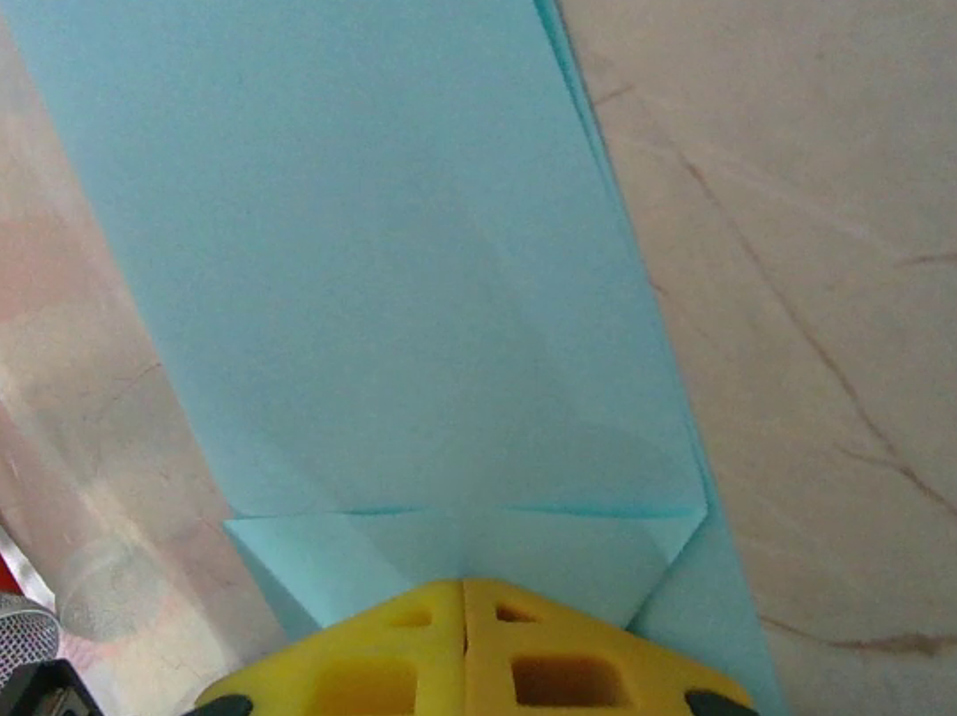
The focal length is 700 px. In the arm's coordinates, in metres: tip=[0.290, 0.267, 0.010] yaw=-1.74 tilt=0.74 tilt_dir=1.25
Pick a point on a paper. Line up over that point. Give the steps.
Paper: pixel (331, 142)
Where the gripper would land: (475, 612)
Error right in the picture ≈ -0.019 m
Error up in the picture ≈ 0.061 m
Picture right, in the arm's axes = (cos(yaw), sin(yaw)) = (cos(-1.74), sin(-1.74)) = (-0.168, -0.986)
Picture up, in the arm's axes = (-sin(yaw), cos(yaw)) = (0.986, -0.168)
Move = error right × picture right + error up × picture up = -0.019 × (-0.168, -0.986) + 0.061 × (0.986, -0.168) = (0.063, 0.008) m
Target = tip + move = (0.290, 0.267) + (0.063, 0.008) = (0.353, 0.275) m
Length of the move = √(0.063² + 0.008²) = 0.064 m
Already lined up (within 0.02 m)? 0.064 ≥ 0.02, so no
